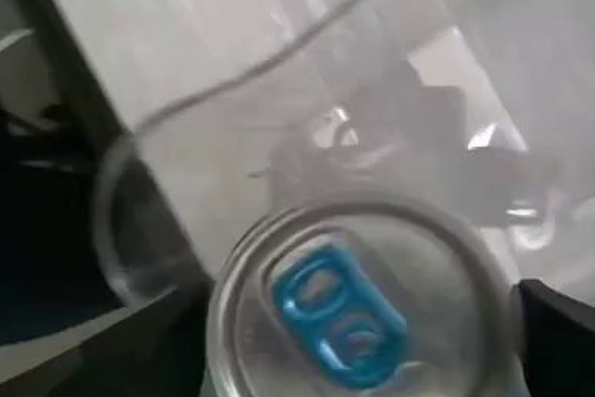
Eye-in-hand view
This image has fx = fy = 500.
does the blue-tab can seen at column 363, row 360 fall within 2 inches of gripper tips Yep.
